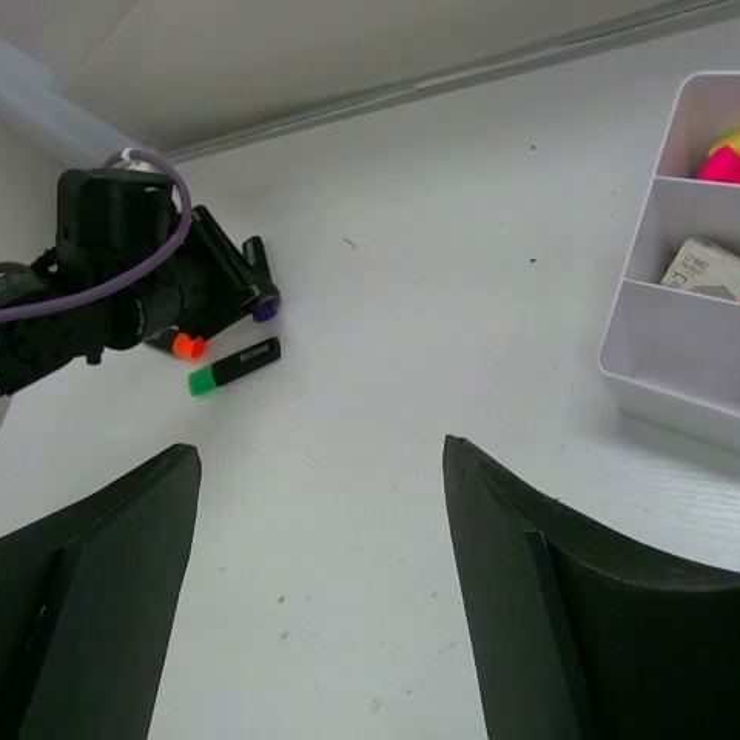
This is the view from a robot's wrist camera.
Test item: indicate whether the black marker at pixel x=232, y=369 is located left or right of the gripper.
left
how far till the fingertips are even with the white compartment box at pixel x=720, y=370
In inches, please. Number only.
6.0
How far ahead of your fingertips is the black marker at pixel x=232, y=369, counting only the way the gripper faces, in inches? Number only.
11.7
